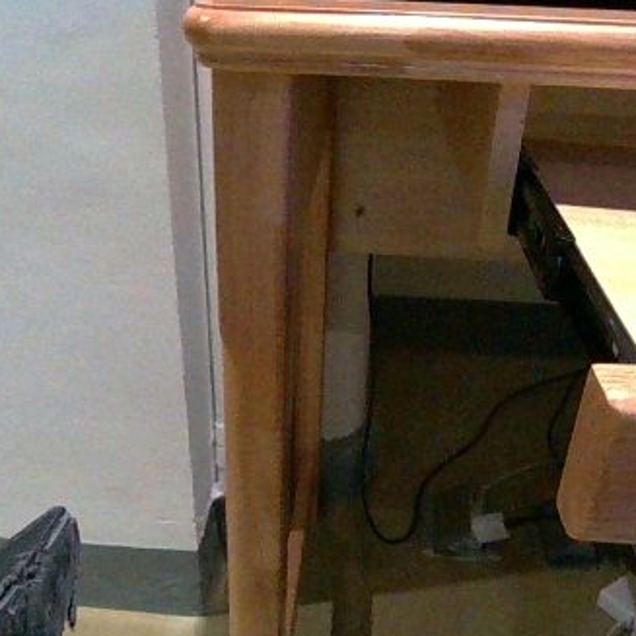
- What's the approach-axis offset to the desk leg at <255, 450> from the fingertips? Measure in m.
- Moving straight along its axis, the tool tip reaches the level of the desk leg at <255, 450> after 0.307 metres.
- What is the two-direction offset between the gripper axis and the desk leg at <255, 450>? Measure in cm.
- The alignment correction needed for the desk leg at <255, 450> in the gripper's own frame is 4.5 centimetres left and 20.1 centimetres down.
